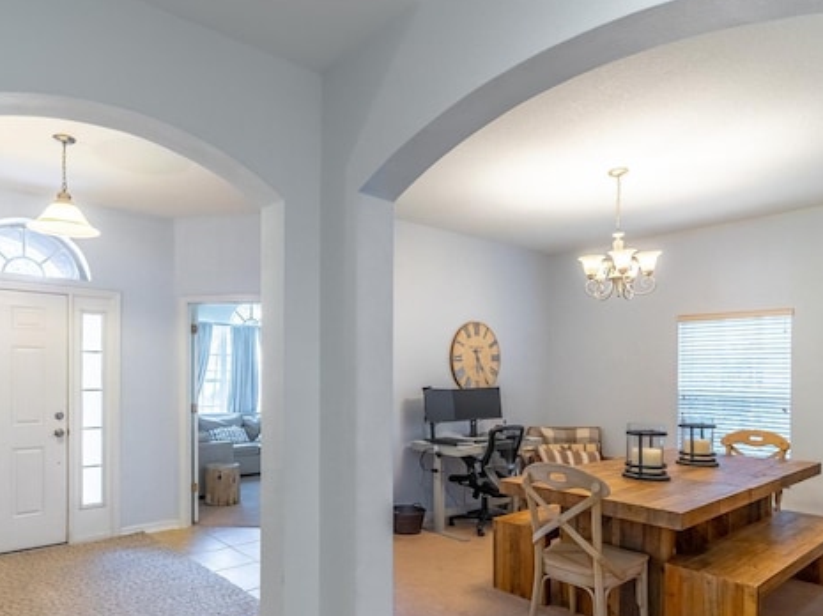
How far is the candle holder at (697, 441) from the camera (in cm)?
356.2
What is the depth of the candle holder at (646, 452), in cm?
315.0
